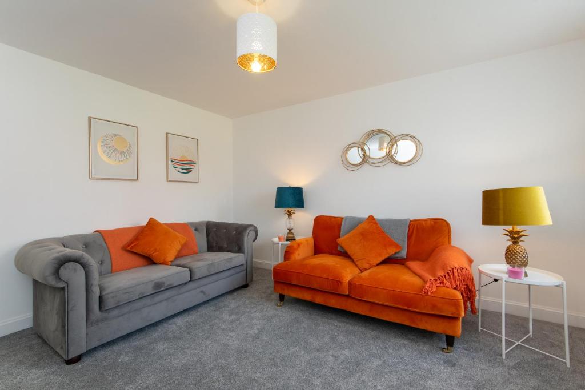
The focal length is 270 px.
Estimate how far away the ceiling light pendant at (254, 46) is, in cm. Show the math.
Edges: (256, 12), (256, 73)
Real size ≈ 37.7 cm
Size in pixels = 73 − 12 = 61 px
Distance = focal length × real size / size in pixels = 270 × 37.7 / 61 = 166.9 cm
